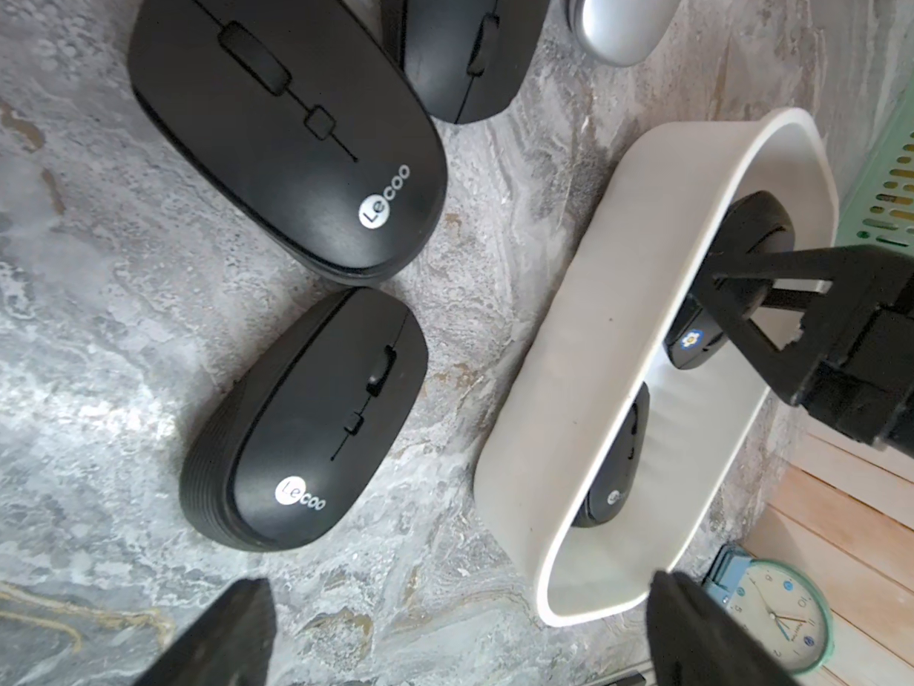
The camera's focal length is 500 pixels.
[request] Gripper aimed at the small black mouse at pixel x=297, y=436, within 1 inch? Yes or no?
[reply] no
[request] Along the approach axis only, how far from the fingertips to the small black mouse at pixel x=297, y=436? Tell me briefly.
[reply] Around 2.4 inches to go.
